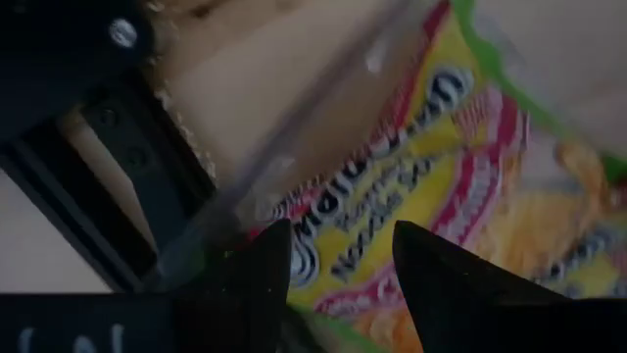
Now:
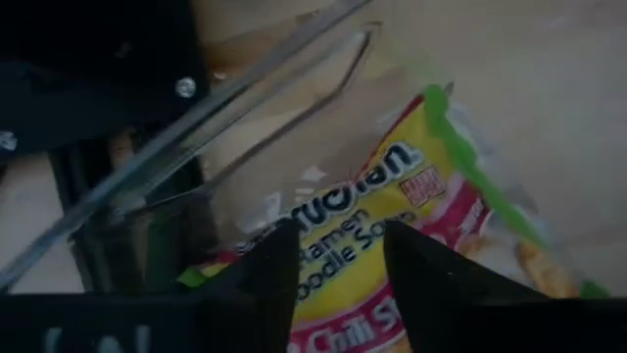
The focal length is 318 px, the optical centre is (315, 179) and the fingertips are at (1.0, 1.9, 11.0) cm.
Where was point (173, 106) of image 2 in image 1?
[118, 61]
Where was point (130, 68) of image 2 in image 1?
[43, 25]
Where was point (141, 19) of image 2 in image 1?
out of view
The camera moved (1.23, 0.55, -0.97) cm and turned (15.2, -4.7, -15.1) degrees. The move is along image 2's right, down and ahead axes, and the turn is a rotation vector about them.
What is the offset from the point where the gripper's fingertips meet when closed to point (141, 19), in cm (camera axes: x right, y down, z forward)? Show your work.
Match in image 1: out of view, so can't triangulate
Depth by eye ≈ 15.6 cm
Right of the camera ≈ -8.7 cm
Down from the camera ≈ -8.0 cm
From the fingertips = (right, down, depth) − fingertips = (-8.7, -8.0, 15.6) − (1.0, 1.9, 11.0) = (-9.7, -9.9, 4.6) cm
If I closed now, would that point be between the fingertips? no
